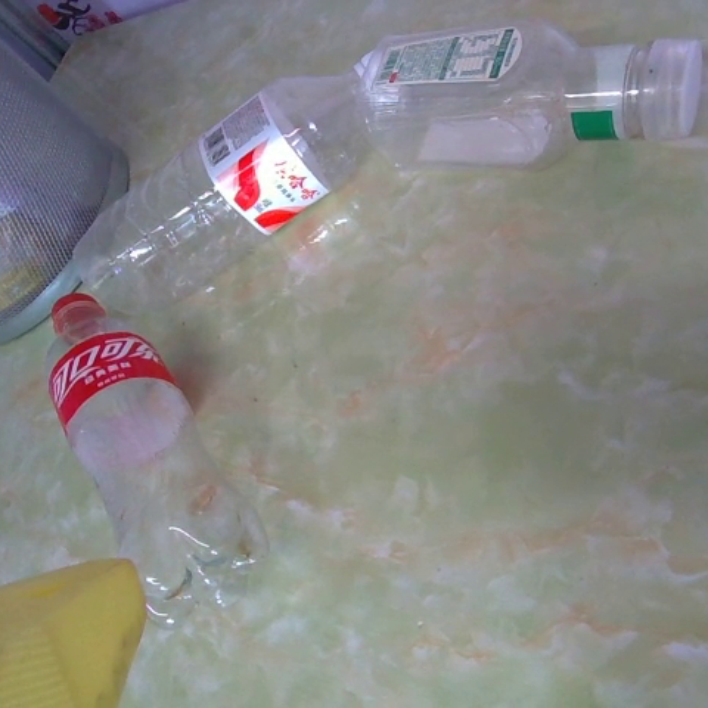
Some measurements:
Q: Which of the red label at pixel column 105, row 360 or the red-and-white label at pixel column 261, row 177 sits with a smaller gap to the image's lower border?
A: The red label
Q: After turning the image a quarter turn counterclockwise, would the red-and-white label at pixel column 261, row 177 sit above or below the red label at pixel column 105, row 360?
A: Above
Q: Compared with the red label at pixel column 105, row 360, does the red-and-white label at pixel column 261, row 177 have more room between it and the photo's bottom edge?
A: Yes
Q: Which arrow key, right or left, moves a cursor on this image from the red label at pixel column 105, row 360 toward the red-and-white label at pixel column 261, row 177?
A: Right
